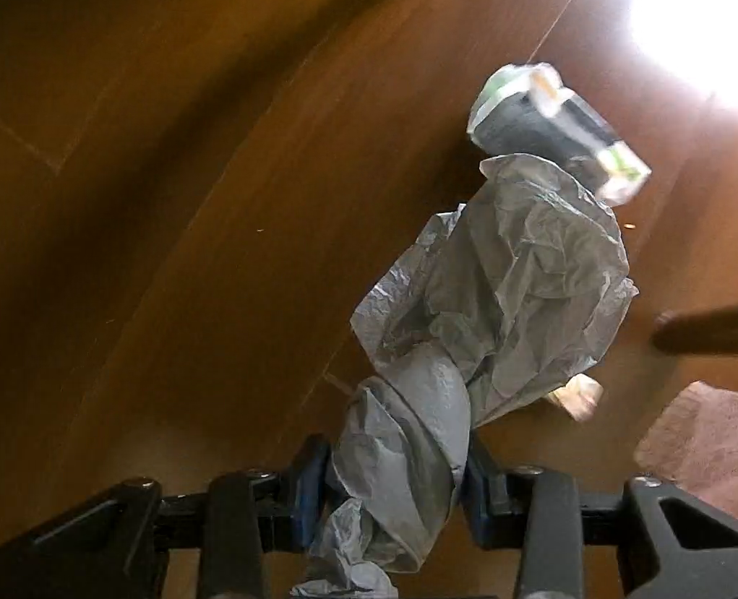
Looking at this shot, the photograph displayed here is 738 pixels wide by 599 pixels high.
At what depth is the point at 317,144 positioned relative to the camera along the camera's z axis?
35.5 cm

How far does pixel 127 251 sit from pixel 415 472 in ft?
1.045

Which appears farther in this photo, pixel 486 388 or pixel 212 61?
pixel 212 61

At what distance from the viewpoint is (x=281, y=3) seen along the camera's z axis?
36.0cm

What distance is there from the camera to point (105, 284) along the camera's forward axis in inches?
14.36

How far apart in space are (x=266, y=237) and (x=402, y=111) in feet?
0.409

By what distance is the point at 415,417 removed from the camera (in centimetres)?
12.0

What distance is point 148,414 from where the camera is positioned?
14.26 inches

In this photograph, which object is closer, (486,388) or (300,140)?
(486,388)

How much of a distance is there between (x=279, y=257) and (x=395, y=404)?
24.8 centimetres

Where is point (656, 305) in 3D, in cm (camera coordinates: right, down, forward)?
(20.0, 0.3, 33.9)

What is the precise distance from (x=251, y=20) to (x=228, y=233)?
16.4 cm

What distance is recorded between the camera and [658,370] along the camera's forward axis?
1.095 ft

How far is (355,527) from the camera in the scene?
111mm

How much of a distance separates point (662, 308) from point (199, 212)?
12.98 inches

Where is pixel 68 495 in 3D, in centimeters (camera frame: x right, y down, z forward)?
(-24.5, 15.5, 36.8)

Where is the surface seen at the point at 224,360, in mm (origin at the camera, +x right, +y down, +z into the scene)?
(-98, 41, 358)

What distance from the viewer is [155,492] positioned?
86mm

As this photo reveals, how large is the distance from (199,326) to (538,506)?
1.026 ft

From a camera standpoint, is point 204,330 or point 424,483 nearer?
point 424,483

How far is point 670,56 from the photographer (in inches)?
13.37
